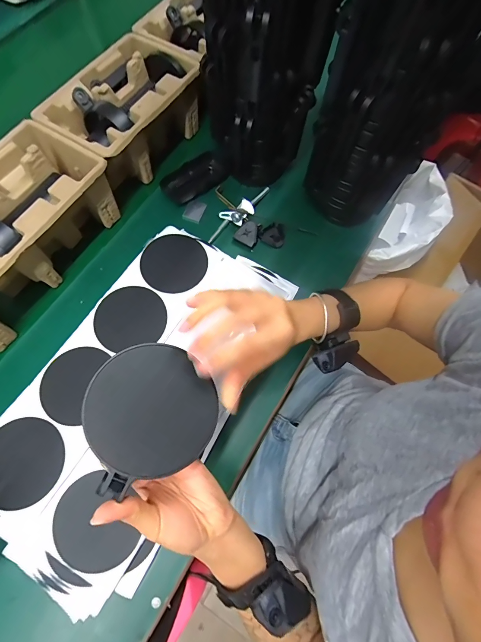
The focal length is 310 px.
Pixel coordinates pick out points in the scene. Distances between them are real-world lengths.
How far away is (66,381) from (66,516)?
14.8 centimetres

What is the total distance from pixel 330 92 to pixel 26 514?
1.885 feet

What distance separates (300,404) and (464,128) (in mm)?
1086

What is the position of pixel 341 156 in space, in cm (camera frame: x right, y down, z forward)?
(12.6, -20.7, 38.8)

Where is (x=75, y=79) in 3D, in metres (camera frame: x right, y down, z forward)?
(-0.244, -0.357, 0.458)

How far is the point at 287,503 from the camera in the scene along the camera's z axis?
0.413m

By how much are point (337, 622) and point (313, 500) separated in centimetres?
15.4

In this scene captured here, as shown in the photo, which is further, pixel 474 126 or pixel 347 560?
pixel 474 126

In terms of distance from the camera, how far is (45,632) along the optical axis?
32.7cm

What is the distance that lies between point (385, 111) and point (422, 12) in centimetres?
8.3

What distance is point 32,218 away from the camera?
37.4cm

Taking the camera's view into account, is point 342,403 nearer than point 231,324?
No

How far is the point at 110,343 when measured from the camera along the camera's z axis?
1.318 ft

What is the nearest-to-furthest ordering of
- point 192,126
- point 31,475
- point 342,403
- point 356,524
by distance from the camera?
1. point 356,524
2. point 31,475
3. point 342,403
4. point 192,126

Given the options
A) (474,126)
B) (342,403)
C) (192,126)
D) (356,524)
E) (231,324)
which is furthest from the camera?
(474,126)

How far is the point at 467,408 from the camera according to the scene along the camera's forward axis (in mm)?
230

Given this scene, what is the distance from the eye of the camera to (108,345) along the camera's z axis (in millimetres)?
401

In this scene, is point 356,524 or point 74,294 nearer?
point 356,524

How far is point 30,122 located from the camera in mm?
429

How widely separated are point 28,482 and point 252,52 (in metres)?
0.530

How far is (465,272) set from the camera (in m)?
1.153

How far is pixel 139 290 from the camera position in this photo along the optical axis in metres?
0.426

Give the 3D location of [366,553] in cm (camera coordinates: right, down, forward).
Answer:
(9.9, 18.3, 24.4)
